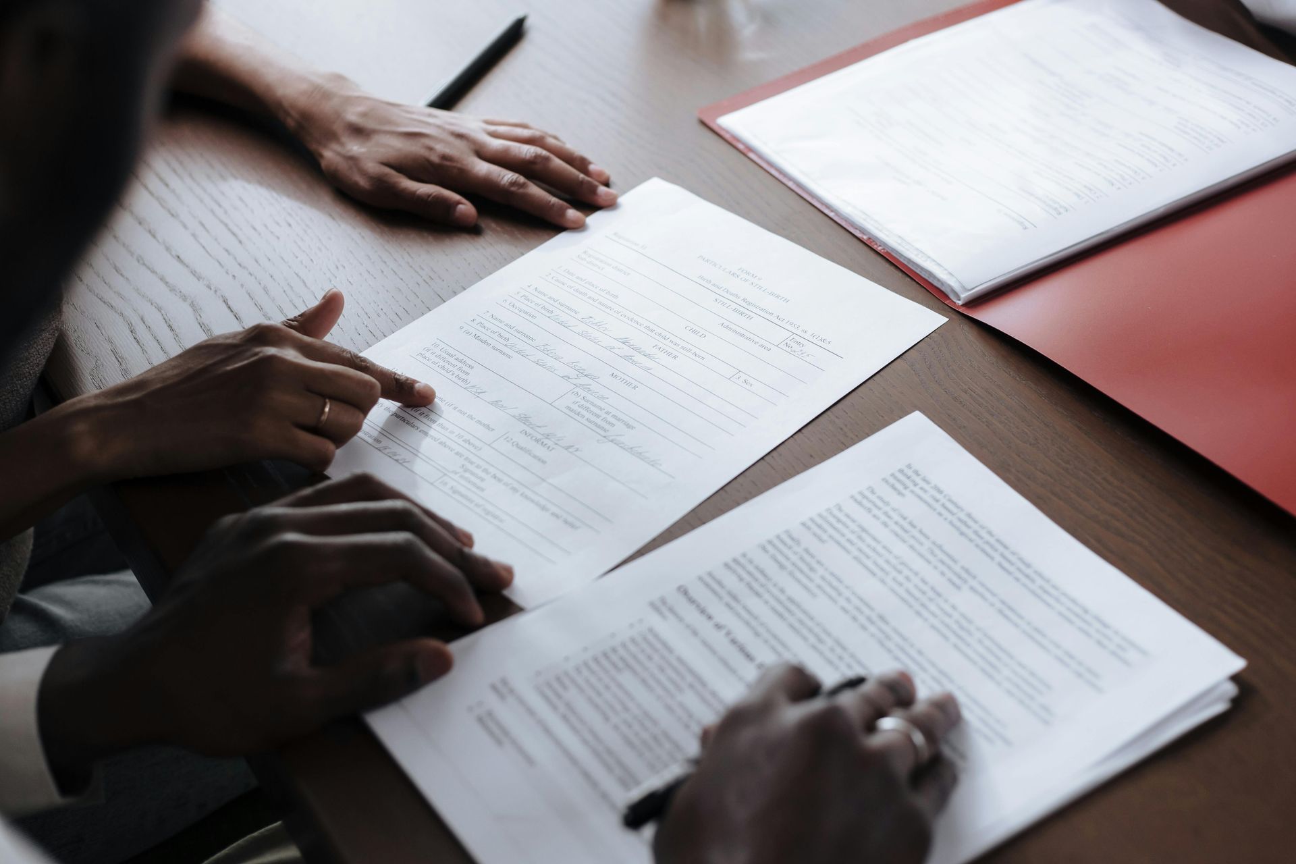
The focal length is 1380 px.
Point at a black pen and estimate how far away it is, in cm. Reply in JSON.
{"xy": [667, 789], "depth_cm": 51.0}
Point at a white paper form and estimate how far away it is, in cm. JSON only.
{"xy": [622, 383], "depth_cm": 68.6}
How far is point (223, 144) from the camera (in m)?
0.859
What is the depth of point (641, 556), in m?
0.603
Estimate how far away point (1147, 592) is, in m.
0.576
